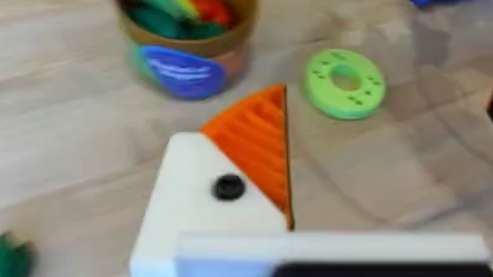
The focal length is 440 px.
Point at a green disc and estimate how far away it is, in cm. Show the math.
Position in the image: (344, 84)
Edge pixels: (304, 84), (385, 84)
Size in pixels = 385 - 304 = 81 px
Real size ≈ 9.1 cm
Distance from the camera = focal length * real size / size in pixels = 440 * 9.1 / 81 = 49.4 cm
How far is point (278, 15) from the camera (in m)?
0.564
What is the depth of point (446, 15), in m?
0.619
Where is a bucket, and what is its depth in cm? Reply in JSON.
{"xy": [193, 67], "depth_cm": 40.9}
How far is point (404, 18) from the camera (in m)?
0.599
